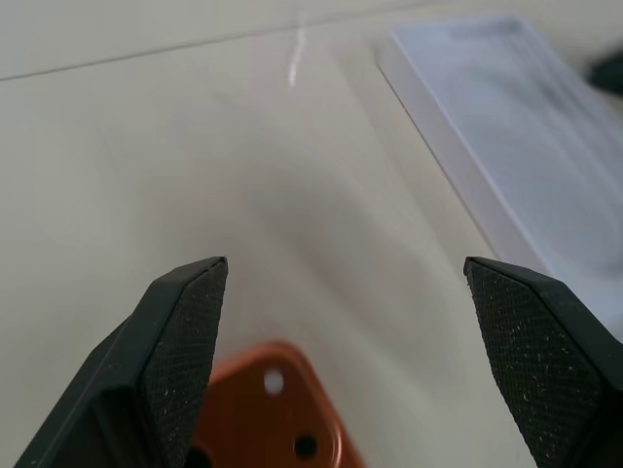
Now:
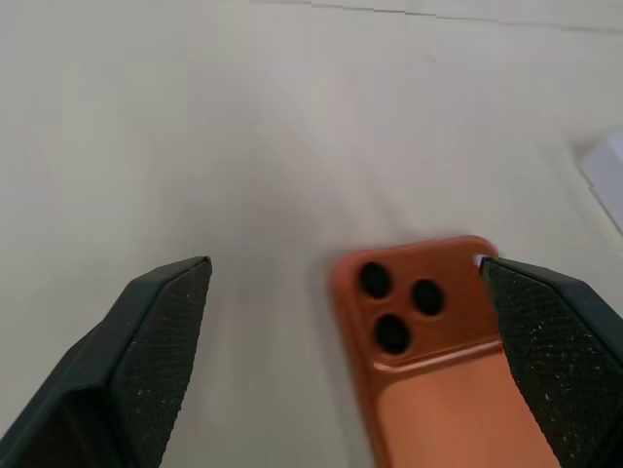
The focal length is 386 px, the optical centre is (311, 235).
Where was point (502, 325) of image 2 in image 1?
on the gripper
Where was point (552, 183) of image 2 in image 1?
[422, 226]
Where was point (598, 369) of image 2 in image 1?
on the gripper
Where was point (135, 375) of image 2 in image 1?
on the gripper
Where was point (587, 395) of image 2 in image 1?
on the gripper
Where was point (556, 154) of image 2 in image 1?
[426, 187]
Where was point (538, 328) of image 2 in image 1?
on the gripper
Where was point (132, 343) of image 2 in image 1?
on the gripper
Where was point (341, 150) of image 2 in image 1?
[140, 247]
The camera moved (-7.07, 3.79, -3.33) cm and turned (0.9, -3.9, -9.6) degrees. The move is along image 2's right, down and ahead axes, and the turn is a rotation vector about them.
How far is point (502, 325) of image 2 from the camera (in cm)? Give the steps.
Match in image 1: it moves with the camera, so can't triangulate
Depth by eye ≈ 9.1 cm
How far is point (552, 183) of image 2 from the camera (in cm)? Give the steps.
Match in image 1: (422, 226)
Lens distortion: small
With the camera's turn undone = (422, 226) rotated by (-0.9, 3.9, 9.6) degrees = (450, 253)
Disparity in x = 450 − 552 = -102 px
Pixels from centre = 450 − 311 = 139 px
Depth = (focal length × move right − pixels from centre × move ahead) / disparity = (386 × (-7.07) − 139 × (-3.33)) / (-102) = (-2729.02 − (-462.87)) / (-102) = -2266.15 / (-102) = 22.2 cm
